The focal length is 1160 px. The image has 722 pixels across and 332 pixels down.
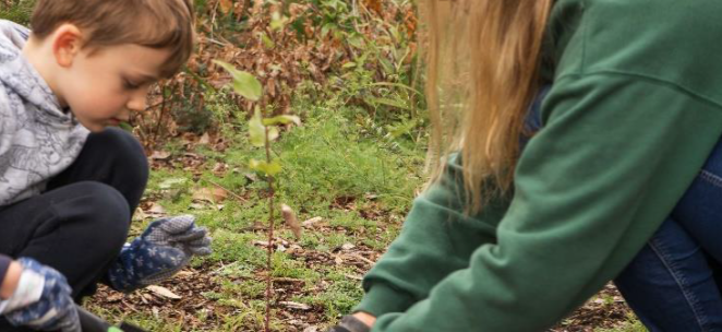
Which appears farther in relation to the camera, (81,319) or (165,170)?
(165,170)

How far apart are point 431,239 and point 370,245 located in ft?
4.21

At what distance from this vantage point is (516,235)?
190 cm

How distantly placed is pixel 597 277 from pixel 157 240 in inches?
39.6

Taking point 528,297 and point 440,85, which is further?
point 440,85

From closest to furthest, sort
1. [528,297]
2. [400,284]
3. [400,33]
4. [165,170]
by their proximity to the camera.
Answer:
[528,297]
[400,284]
[165,170]
[400,33]

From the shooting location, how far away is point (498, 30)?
6.73 feet

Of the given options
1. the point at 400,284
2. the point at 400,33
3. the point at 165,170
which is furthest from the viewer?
the point at 400,33

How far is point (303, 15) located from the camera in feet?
16.8

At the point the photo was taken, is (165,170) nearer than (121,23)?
No

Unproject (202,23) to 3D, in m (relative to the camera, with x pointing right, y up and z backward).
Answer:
(-0.70, 0.63, -5.11)

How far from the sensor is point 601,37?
187 centimetres

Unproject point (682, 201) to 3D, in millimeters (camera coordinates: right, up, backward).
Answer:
(565, -62, -2051)

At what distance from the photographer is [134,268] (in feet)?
8.18

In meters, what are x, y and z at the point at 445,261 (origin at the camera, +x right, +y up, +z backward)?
(0.17, -0.19, -2.31)

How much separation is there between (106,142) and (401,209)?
1635 mm

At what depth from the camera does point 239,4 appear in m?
4.90

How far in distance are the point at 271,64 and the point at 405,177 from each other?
786mm

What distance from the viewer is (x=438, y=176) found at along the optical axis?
7.88 ft

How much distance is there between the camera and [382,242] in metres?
3.60

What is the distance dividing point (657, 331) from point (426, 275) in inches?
17.8

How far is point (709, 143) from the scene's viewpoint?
195cm

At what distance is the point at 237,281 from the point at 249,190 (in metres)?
0.95
